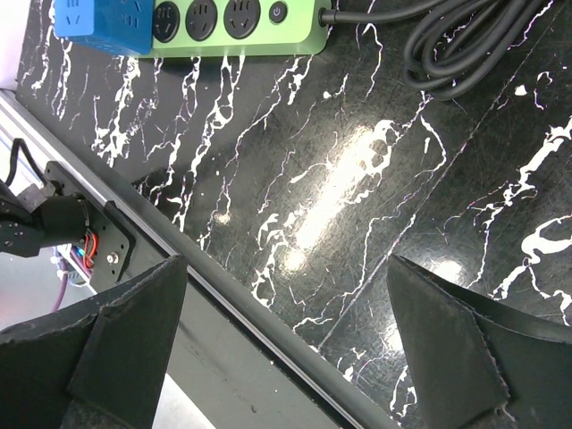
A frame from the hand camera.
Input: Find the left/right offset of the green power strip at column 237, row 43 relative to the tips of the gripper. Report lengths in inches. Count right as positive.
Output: -1.6
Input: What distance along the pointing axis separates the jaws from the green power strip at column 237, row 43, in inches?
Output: 8.7
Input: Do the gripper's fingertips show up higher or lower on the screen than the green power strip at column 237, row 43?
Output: lower
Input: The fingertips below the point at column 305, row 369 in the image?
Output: no
